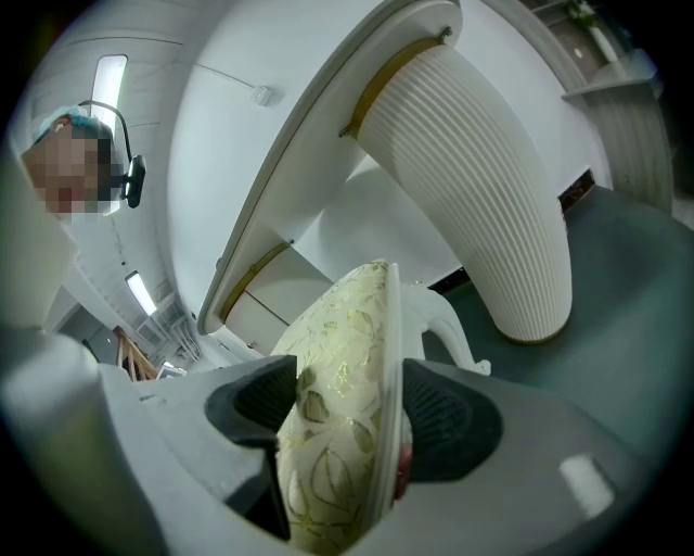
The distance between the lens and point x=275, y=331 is 38 centimetres.
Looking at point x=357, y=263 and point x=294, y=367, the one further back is point x=357, y=263.
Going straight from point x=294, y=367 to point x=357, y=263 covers 58 centimetres.
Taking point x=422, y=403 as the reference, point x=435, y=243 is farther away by 46 centimetres.
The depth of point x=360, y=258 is 64 centimetres.
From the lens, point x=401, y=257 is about 59 centimetres away.
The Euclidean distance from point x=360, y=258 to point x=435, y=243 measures 28 centimetres.
